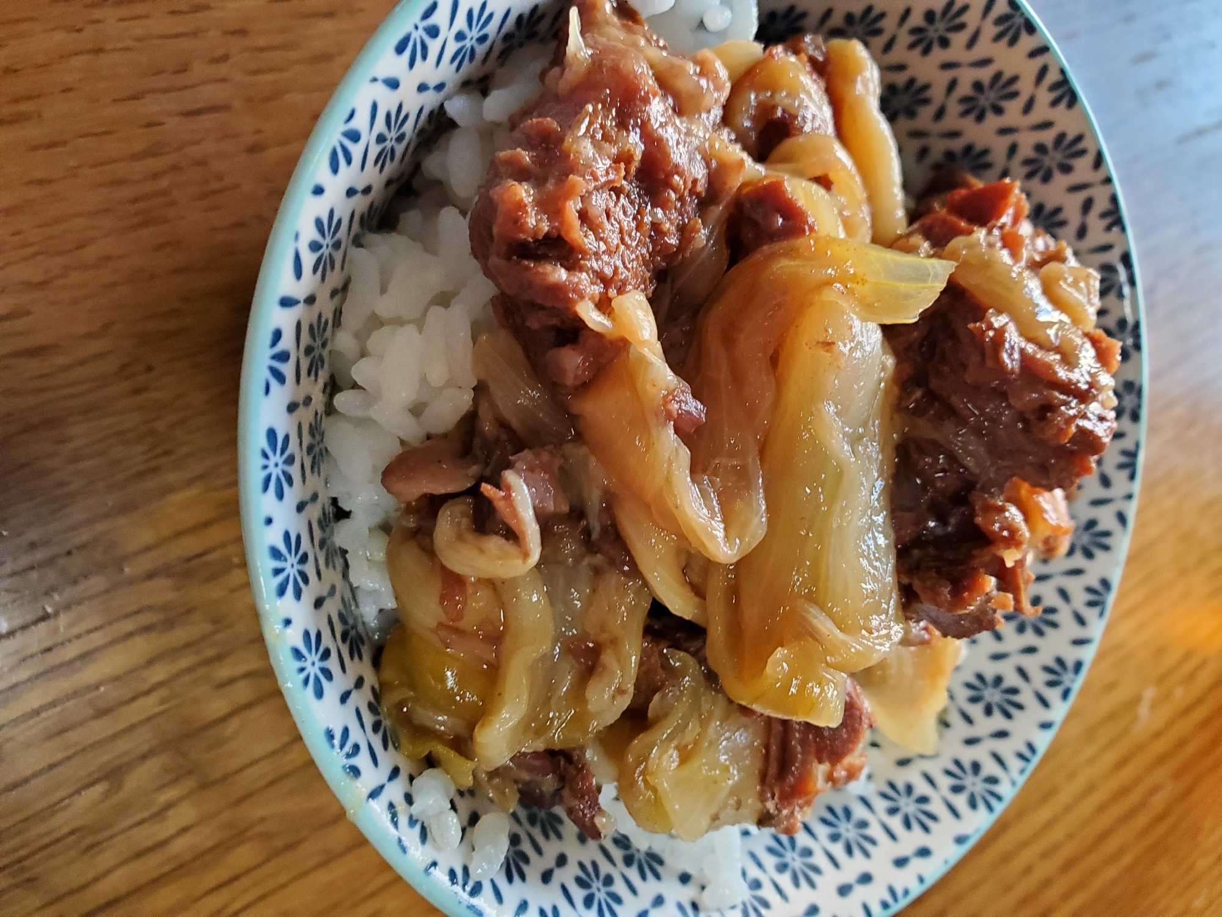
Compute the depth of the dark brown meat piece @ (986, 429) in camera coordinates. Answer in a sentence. It's 16.9 cm away.
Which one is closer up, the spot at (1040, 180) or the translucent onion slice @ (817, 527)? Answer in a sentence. That's the translucent onion slice @ (817, 527).
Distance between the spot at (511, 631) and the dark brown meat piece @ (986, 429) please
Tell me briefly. Estimated: 7.7 cm.
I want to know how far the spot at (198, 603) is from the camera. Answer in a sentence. The camera is 17.4 cm from the spot at (198, 603).
